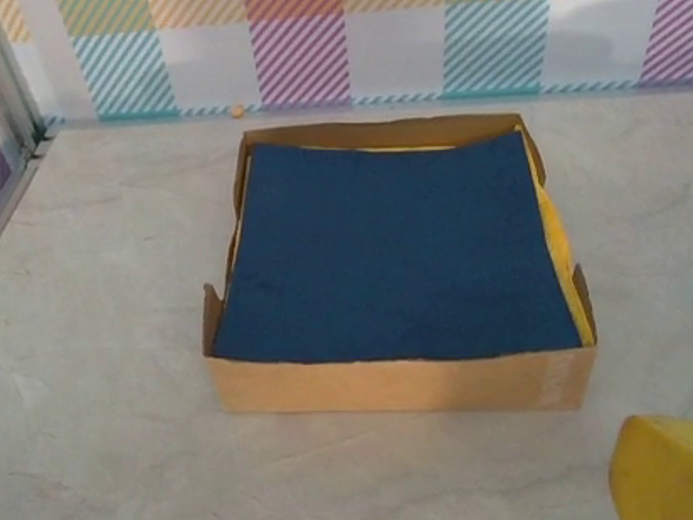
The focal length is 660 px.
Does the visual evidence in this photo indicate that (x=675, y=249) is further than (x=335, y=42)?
No

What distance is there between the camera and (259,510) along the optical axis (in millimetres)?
359

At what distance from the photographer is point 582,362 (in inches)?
14.08

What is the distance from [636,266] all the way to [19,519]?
1.342 feet

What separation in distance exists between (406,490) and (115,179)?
0.361 meters

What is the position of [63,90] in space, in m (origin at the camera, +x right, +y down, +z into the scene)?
(-0.288, -0.172, 0.634)

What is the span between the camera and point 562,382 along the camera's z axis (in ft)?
1.216

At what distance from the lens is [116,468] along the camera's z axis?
378mm

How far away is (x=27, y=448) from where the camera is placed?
388 mm

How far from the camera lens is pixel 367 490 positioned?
364mm

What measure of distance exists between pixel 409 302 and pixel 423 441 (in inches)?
3.14

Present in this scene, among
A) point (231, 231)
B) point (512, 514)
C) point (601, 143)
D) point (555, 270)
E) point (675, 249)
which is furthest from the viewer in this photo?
point (601, 143)

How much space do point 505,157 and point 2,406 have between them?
37.7 cm

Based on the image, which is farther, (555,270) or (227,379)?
(555,270)

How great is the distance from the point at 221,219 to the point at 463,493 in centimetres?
27.0

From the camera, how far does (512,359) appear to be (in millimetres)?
351

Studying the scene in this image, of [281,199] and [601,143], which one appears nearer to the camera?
[281,199]

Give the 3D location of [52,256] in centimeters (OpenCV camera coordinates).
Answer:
(-23.1, -0.2, 50.0)

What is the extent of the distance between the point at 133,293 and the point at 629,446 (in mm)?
418

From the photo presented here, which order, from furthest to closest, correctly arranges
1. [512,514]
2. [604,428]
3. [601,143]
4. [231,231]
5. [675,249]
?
[601,143] > [231,231] > [675,249] > [604,428] > [512,514]

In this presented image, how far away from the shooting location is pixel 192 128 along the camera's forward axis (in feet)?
1.983

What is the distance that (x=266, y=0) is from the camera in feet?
1.858

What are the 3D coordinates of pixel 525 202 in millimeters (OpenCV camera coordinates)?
(118, -39, 453)
